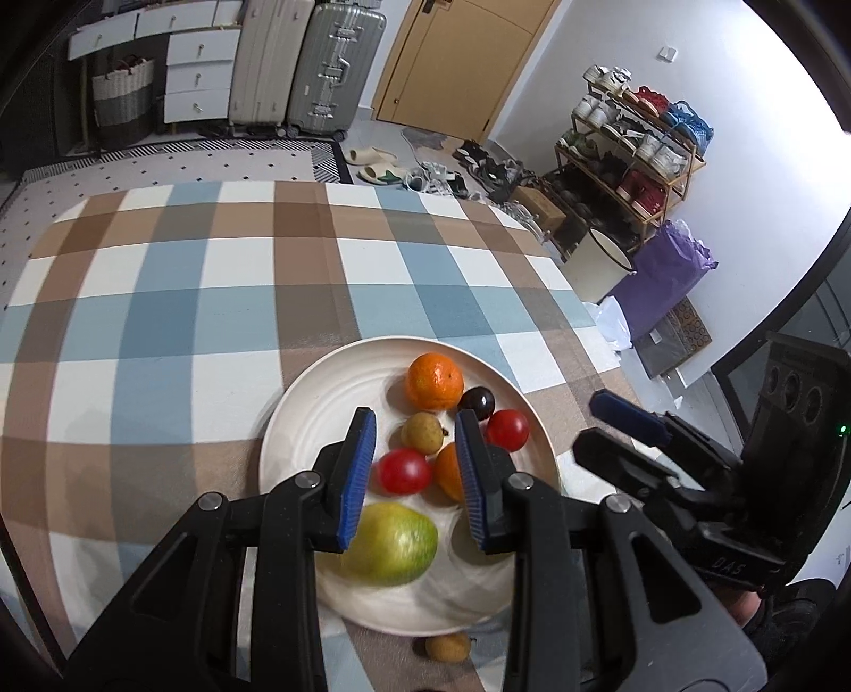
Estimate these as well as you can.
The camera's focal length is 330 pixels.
Along the camera's depth axis, the large green-yellow fruit at (394, 544) relative to the red tomato at (506, 426) is closer.
Vertical direction of the large green-yellow fruit at (394, 544) from the red tomato at (506, 426) in the frame: down
For the orange at (435, 380) versus the plate at (465, 587) in the camera frame, the vertical direction is up.
the orange at (435, 380) is the destination; in depth from the camera, the large green-yellow fruit at (394, 544) goes farther
